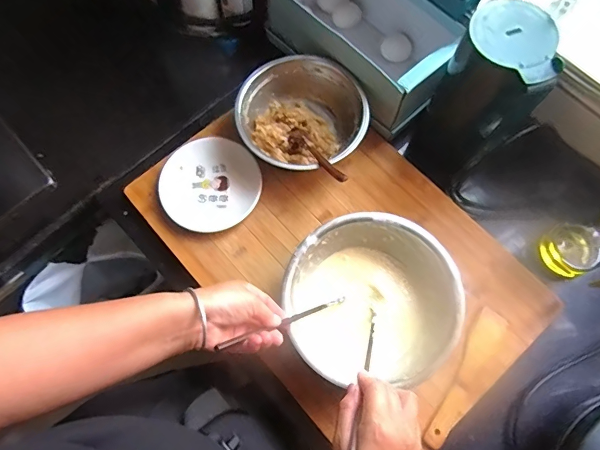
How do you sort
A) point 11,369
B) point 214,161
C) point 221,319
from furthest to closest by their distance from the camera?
point 214,161 > point 221,319 > point 11,369

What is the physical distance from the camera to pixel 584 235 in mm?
570

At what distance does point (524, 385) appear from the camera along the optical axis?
0.564 meters

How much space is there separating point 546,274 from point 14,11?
997mm

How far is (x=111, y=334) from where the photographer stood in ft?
1.166

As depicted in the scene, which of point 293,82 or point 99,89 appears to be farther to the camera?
point 99,89

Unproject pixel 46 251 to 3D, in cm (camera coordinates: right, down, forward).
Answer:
(-43.6, 4.5, 69.9)

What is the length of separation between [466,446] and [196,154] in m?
0.552

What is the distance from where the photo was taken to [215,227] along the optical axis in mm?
608

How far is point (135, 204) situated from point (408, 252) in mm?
400

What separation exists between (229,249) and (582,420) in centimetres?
47.9

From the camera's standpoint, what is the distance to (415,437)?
0.401m

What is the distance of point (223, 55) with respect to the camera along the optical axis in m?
0.729

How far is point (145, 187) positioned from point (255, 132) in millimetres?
185

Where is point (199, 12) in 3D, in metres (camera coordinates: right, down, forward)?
(-0.163, -0.345, 0.687)

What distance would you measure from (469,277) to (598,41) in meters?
0.329

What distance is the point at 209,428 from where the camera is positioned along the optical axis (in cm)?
38.7

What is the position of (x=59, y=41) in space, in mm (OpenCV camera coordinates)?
(-427, -324, 736)

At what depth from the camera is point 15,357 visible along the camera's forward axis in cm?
31.5

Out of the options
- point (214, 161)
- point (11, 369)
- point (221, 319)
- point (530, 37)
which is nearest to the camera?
point (11, 369)

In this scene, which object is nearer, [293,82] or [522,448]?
[522,448]

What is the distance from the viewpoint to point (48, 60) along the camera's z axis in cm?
73.4

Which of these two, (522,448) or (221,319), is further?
(522,448)
